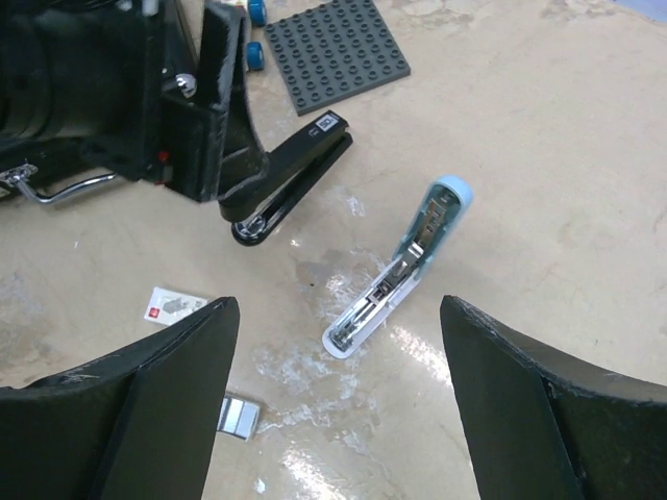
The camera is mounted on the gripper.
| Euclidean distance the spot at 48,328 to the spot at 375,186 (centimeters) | 34 |
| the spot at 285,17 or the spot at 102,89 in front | spot at 102,89 |
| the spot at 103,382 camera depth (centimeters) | 7 |
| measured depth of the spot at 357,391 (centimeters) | 34 |
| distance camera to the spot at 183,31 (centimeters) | 42 |
